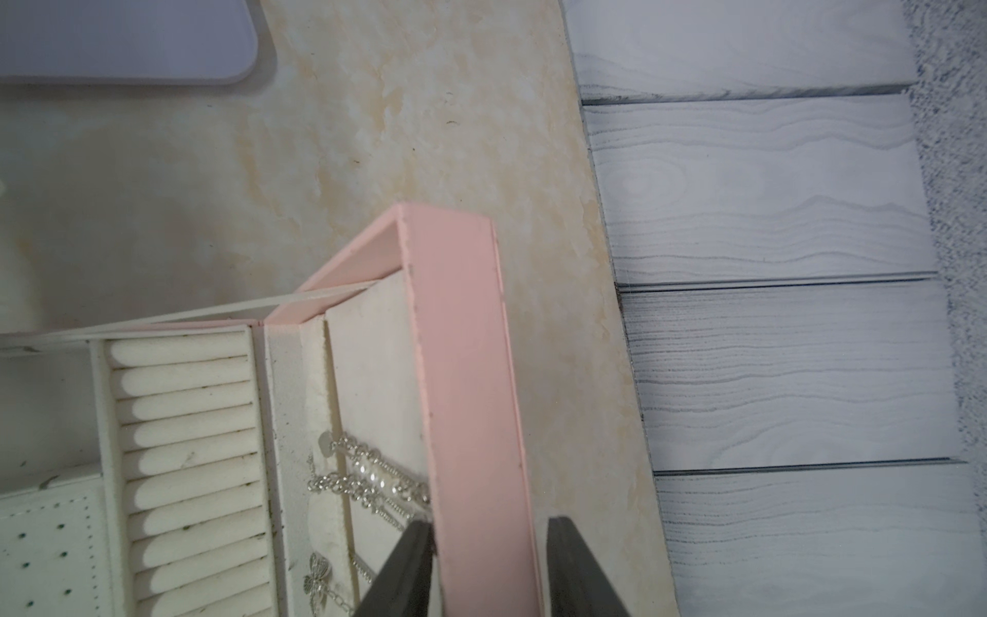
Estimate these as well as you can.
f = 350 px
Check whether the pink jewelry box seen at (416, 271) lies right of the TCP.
no

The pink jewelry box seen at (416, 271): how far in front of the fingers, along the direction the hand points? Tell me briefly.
Around 1.6 cm forward.

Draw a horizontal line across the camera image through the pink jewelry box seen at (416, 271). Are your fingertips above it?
No.

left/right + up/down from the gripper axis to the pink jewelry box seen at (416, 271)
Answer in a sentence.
The gripper should go 1.8 cm left and 6.2 cm up.

